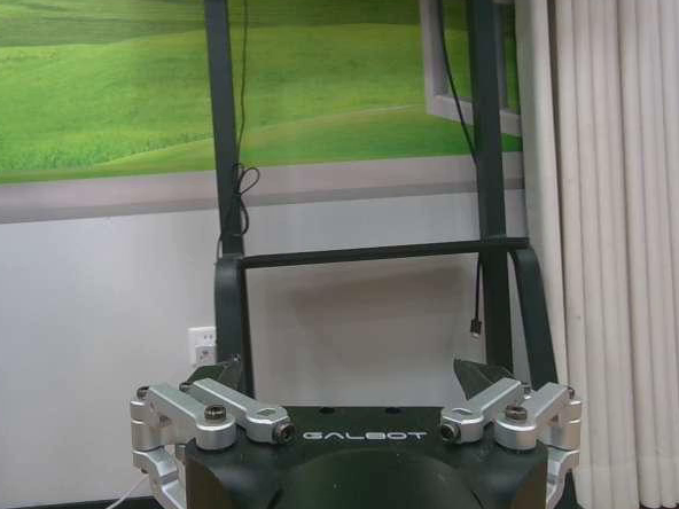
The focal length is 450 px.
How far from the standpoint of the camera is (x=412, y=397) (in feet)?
3.32

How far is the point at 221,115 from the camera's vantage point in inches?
32.67

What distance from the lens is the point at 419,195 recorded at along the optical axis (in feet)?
3.30

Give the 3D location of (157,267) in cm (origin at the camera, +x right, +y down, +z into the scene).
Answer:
(-39.6, 2.9, 96.4)

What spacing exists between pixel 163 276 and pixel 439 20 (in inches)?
32.65

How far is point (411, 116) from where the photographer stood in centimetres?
99.9

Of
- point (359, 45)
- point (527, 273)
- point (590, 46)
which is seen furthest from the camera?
point (359, 45)

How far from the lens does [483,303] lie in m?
0.98

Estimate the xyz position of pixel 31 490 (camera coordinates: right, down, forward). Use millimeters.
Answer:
(-682, 523, 953)

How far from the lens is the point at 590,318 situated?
882 millimetres

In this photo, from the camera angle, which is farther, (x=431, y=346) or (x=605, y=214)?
(x=431, y=346)

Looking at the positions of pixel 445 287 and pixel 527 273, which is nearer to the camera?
pixel 527 273

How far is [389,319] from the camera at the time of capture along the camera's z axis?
1006 mm

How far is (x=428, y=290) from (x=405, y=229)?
14.6 centimetres

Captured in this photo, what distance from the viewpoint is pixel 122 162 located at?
953 mm

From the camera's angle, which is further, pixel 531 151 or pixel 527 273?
pixel 531 151

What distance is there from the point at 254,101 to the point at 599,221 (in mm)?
749

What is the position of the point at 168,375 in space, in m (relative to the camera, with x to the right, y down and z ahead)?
(-0.378, 0.267, 0.968)

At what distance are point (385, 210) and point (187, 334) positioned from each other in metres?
0.52

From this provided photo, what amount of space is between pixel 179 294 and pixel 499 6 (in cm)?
94.9

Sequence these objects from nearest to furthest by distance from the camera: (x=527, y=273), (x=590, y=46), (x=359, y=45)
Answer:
(x=527, y=273)
(x=590, y=46)
(x=359, y=45)

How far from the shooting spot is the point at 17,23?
93.1 centimetres

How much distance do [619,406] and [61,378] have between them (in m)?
1.17
